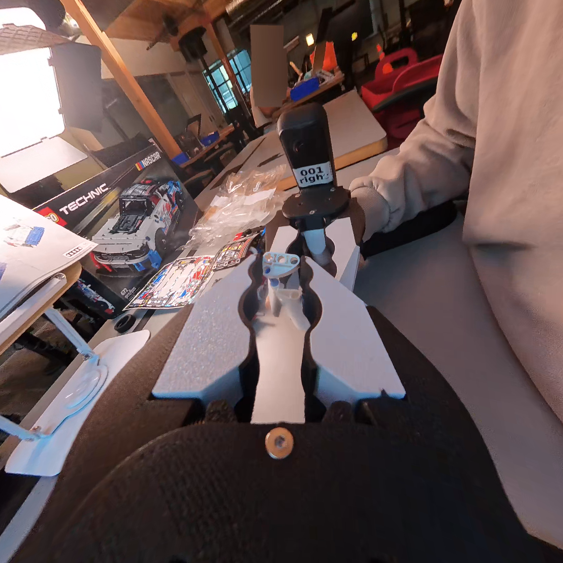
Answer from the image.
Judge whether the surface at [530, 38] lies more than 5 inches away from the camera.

Yes.

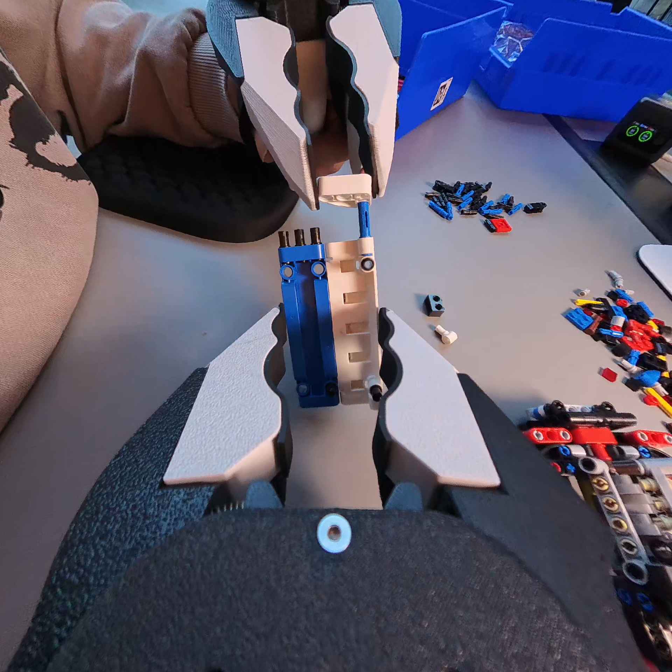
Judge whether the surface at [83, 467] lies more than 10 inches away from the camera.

No.

